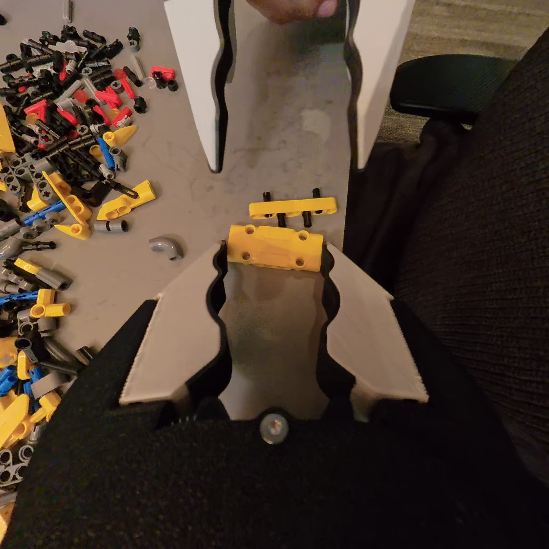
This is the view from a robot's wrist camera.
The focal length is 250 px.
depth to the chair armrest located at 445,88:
29 cm
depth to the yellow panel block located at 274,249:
15 cm
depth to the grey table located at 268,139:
17 cm
